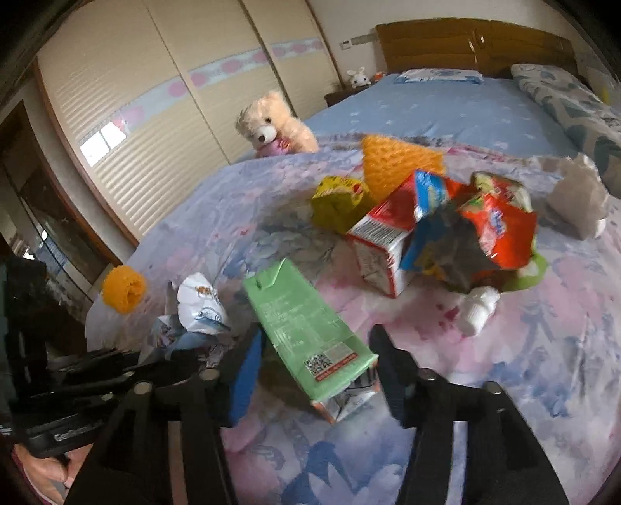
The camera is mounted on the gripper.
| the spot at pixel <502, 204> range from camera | 11.8 cm. |
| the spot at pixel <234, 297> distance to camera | 20.7 cm. |
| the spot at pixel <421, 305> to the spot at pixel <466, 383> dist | 5.9 cm. |
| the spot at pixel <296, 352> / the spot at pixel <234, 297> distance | 12.1 cm. |
